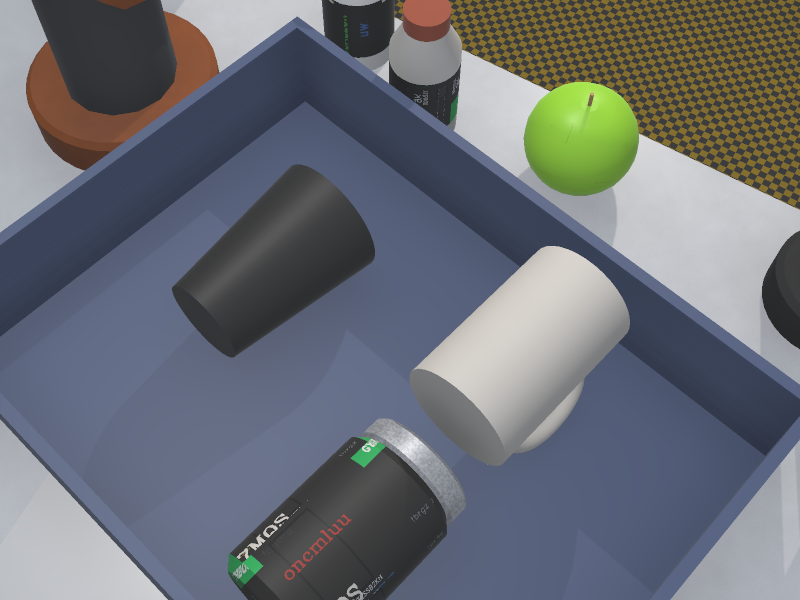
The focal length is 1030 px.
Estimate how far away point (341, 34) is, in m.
0.72
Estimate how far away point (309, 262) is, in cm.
59.2
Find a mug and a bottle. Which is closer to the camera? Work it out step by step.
Mug: at (522, 356), depth ≈ 52.2 cm
Bottle: at (427, 58), depth ≈ 64.5 cm
Comparison: 52.2 < 64.5
Answer: mug
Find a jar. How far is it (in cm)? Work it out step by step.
Location: (353, 522)
Endpoints: (302, 484), (398, 585)
Size in pixels = √((398 − 302)² + (585 − 484)²) = 139 px
Real size ≈ 7.0 cm
Distance from the camera = focal length × real size / size in pixels = 1030 × 7.0 / 139 = 51.9 cm
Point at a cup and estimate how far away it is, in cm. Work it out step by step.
Location: (275, 261)
Endpoints: (206, 339), (346, 199)
Size in pixels = √((346 − 206)² + (339 − 199)²) = 198 px
Real size ≈ 11.7 cm
Distance from the camera = focal length × real size / size in pixels = 1030 × 11.7 / 198 = 60.9 cm
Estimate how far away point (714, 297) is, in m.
0.66
